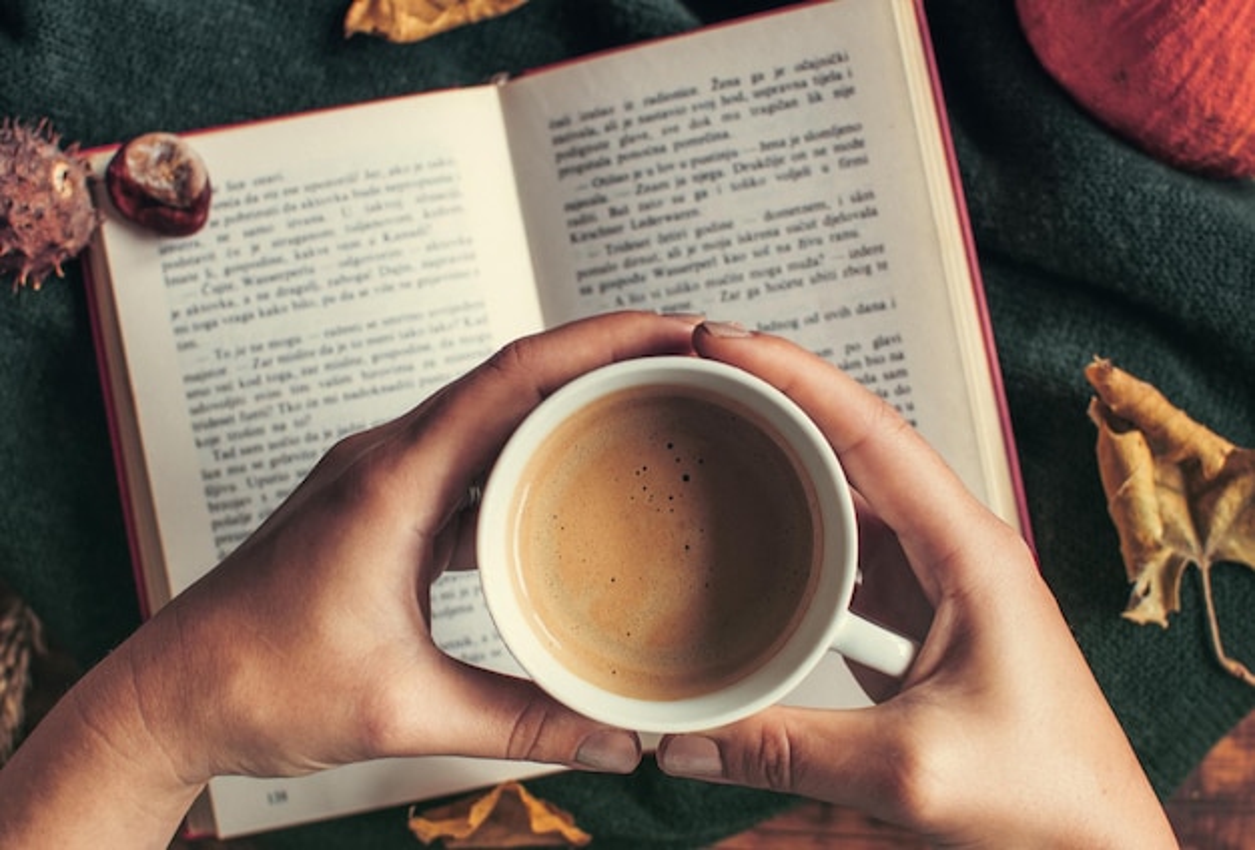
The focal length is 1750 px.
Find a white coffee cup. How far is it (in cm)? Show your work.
Location: (810, 626)
Endpoints: (486, 486), (915, 646)
Size in pixels = sqrt((915 - 486)**2 + (646 - 486)**2) = 458 px
Actual size ~ 10.4 cm
Depth = focal length * actual size / size in pixels = 1750 * 10.4 / 458 = 39.7 cm
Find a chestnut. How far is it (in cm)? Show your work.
Location: (161, 183)
Endpoints: (119, 149), (203, 223)
Size in pixels = sqrt((203 - 119)**2 + (223 - 149)**2) = 112 px
Actual size ~ 3.2 cm
Depth = focal length * actual size / size in pixels = 1750 * 3.2 / 112 = 50.0 cm
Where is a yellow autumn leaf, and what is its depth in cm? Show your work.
Location: (1169, 496)
Endpoints: (1101, 359), (1253, 684)
Size in pixels = sqrt((1253 - 1101)**2 + (684 - 359)**2) = 359 px
Actual size ~ 10.3 cm
Depth = focal length * actual size / size in pixels = 1750 * 10.3 / 359 = 50.2 cm
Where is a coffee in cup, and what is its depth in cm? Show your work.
Location: (666, 542)
Endpoints: (654, 385), (674, 698)
Size in pixels = sqrt((674 - 654)**2 + (698 - 385)**2) = 314 px
Actual size ~ 7.5 cm
Depth = focal length * actual size / size in pixels = 1750 * 7.5 / 314 = 41.8 cm
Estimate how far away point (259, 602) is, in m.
0.415
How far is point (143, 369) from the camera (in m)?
0.503
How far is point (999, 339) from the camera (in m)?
0.514
